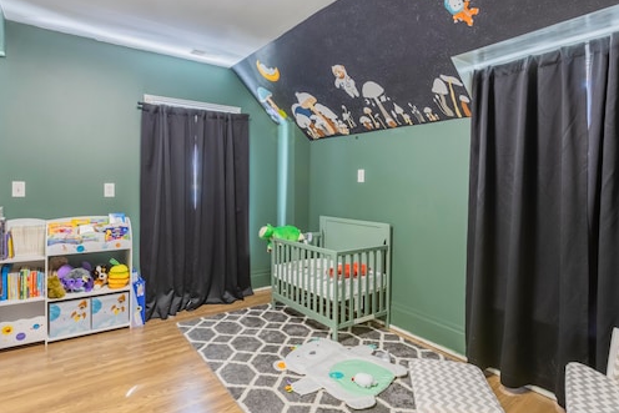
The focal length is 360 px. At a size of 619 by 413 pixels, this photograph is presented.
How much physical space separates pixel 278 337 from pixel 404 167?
1662 millimetres

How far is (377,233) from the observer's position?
3.10m

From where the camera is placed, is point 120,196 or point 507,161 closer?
point 507,161

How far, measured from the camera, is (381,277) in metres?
2.97

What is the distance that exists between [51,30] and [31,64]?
12.4 inches

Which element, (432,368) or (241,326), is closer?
(432,368)

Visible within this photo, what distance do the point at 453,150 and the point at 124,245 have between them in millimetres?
2680

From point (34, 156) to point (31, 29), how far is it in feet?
3.22

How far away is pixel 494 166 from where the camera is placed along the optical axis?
7.34ft

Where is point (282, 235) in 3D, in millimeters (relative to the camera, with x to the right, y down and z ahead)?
(-248, 264, 3379)

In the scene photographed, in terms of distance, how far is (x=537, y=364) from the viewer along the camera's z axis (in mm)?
2117

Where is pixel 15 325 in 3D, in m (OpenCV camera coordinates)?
(-2.09, 0.84, 2.62)

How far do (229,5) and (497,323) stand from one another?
8.84ft

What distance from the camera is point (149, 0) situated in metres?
2.25

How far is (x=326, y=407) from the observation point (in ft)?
6.40

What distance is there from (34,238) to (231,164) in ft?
5.46

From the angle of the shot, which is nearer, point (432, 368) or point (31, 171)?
point (432, 368)

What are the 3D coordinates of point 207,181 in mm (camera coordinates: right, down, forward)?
(-984, -249, 3478)

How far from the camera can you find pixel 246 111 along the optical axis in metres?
3.77

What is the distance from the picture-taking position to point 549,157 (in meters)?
2.01

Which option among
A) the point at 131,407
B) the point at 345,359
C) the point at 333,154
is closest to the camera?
the point at 131,407

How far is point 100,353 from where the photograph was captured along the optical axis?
2.59 m

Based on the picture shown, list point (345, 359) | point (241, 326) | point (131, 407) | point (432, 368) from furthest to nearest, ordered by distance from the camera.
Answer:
point (241, 326) → point (345, 359) → point (131, 407) → point (432, 368)
